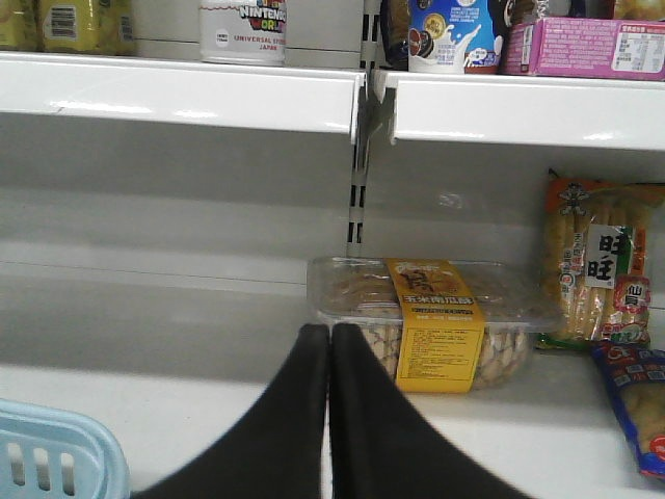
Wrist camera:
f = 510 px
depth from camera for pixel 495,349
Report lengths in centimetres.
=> ~47.4 cm
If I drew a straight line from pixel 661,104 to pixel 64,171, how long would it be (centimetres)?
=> ~65.9 cm
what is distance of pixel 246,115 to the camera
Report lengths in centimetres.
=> ~27.2 cm
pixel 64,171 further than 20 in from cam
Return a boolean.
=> True
